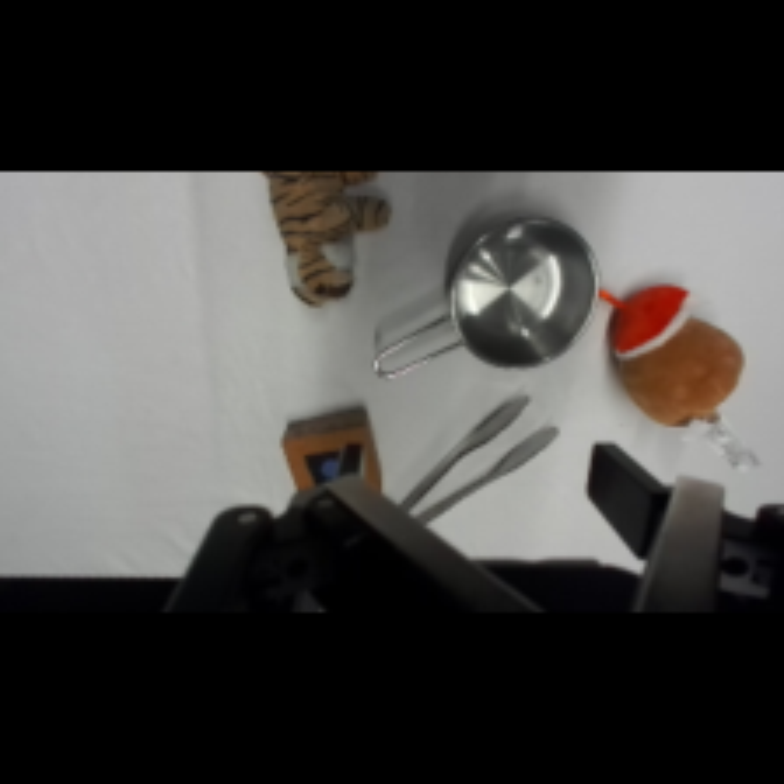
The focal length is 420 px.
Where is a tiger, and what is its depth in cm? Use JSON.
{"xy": [320, 229], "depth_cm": 34.0}
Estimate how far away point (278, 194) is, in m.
0.344
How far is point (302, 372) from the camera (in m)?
0.452
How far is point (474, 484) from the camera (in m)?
0.513
